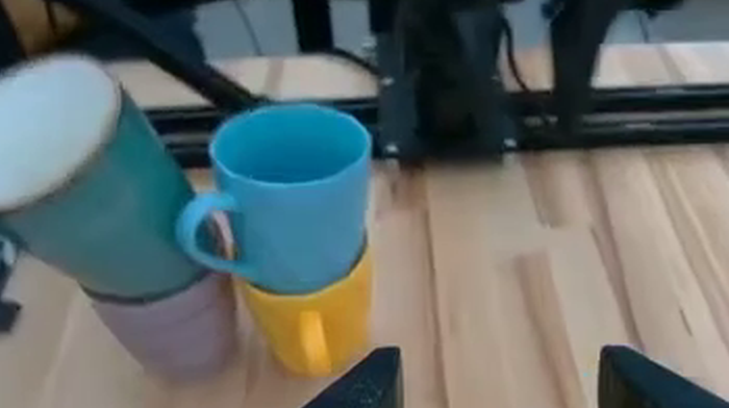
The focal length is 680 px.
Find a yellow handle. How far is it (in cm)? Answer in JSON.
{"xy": [309, 325], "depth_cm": 39.9}
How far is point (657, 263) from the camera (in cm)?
54.8
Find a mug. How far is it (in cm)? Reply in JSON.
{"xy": [55, 165], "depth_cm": 30.1}
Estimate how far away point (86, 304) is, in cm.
51.3
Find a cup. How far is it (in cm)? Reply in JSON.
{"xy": [290, 150], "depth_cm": 41.7}
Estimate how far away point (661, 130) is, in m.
0.648
